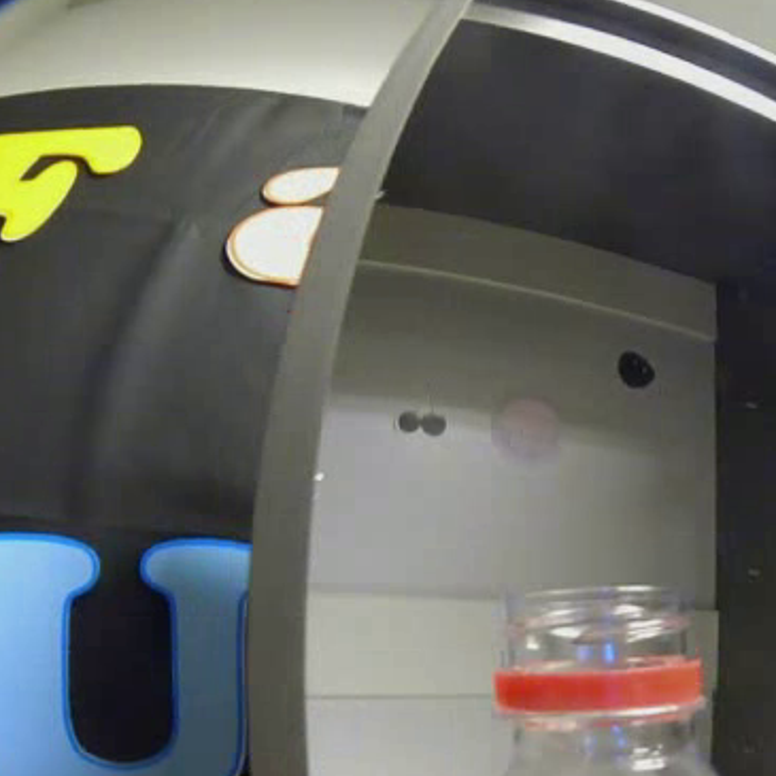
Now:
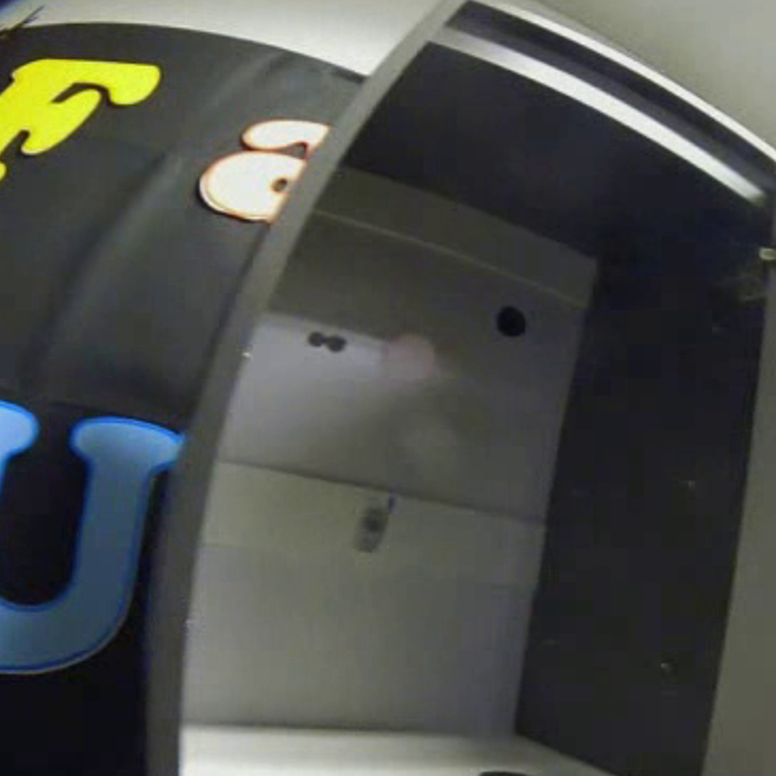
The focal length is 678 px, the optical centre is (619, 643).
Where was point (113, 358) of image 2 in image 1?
[170, 468]
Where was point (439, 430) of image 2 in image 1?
[576, 516]
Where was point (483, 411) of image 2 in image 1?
[624, 485]
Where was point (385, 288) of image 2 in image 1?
[474, 347]
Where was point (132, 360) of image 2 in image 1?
[194, 468]
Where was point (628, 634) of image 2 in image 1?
out of view
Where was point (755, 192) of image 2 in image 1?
out of view
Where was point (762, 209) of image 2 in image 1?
out of view
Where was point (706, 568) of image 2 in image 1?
out of view
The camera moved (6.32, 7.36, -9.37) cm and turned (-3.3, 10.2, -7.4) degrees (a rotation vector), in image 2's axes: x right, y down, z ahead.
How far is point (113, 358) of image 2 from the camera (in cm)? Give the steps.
Match in image 1: (170, 468)
Lens distortion: too large to triangulate
Depth ≈ 50.0 cm
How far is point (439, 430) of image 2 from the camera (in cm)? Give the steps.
Match in image 1: (576, 516)
Lens distortion: too large to triangulate
Depth ≈ 60.3 cm
